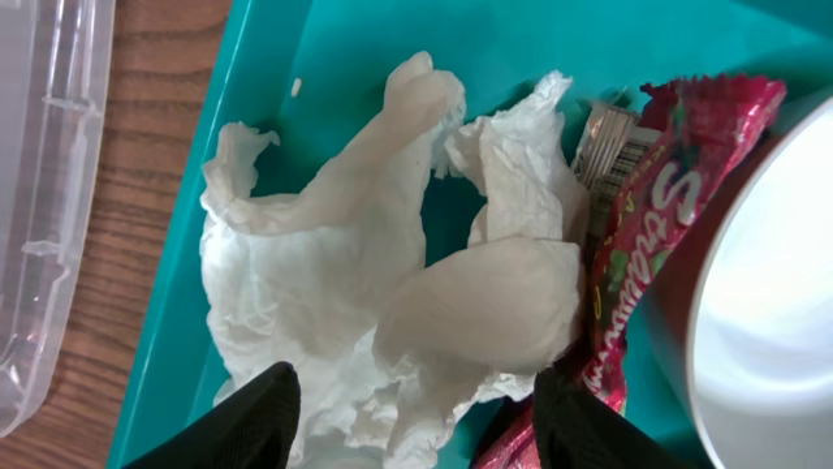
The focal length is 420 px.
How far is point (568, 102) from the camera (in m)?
0.126
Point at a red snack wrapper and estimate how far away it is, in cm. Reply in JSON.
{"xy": [712, 112], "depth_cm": 7.3}
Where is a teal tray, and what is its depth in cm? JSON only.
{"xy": [333, 43], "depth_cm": 12.5}
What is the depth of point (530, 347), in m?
0.101
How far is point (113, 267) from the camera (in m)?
0.142
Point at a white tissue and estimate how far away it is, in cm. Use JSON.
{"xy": [409, 339], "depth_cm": 11.0}
